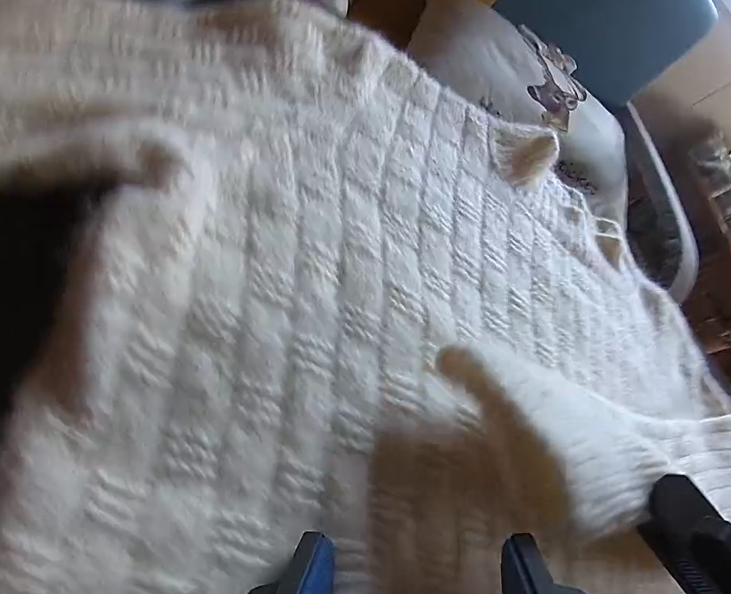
Quick one: pixel (357, 90) or pixel (203, 220), which is farther out from the camera?
Pixel (357, 90).
Guess how far pixel (711, 170) is from the lens.
About 107.9 centimetres.
Which one is more in the foreground, pixel (274, 52) or pixel (225, 393)?
Pixel (225, 393).
Please report the distance between the lens and pixel (223, 59).
About 18.4 centimetres.
Checking: how far is pixel (7, 441) from my camera right now?
About 8.0 centimetres.
Pixel (223, 59) from pixel (711, 170), distance?
About 137.0 centimetres.
